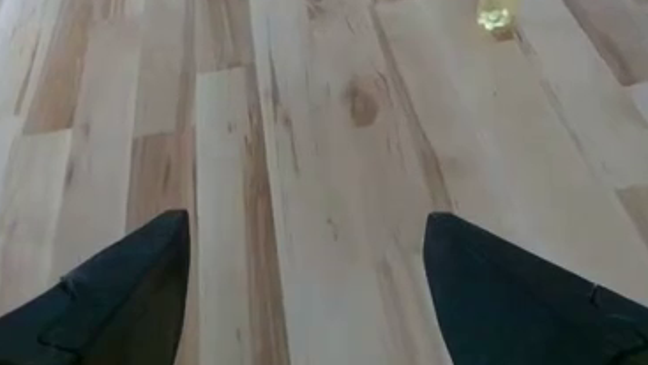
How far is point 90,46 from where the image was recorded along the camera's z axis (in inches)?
17.00

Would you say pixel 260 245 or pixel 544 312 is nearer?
pixel 544 312

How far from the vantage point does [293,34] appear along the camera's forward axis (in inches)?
16.47

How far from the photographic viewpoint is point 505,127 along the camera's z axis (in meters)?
0.35

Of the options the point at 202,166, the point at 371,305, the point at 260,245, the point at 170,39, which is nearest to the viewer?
the point at 371,305

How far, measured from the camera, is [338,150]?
353 millimetres

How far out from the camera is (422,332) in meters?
0.29

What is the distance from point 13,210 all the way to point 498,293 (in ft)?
1.12

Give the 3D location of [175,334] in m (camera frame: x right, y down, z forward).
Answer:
(-0.025, 0.025, 0.094)

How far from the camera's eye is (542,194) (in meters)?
0.32

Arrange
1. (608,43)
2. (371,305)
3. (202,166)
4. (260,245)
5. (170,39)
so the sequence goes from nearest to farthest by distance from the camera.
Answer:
(371,305) < (260,245) < (202,166) < (608,43) < (170,39)

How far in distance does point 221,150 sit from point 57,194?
10.8 cm

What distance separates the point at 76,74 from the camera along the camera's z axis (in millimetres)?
415

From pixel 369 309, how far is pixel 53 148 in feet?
0.78

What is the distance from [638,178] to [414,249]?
0.13 meters

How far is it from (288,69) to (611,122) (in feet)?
0.67

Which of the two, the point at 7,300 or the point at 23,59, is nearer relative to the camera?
the point at 7,300

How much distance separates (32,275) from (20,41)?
0.23m

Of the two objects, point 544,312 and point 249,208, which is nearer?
point 544,312

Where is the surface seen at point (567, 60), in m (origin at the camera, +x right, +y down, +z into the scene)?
(0.156, -0.079, 0.380)

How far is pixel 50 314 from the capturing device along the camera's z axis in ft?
0.21

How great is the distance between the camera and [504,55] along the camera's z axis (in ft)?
1.27

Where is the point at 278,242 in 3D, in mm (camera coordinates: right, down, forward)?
(-26, 33, 319)
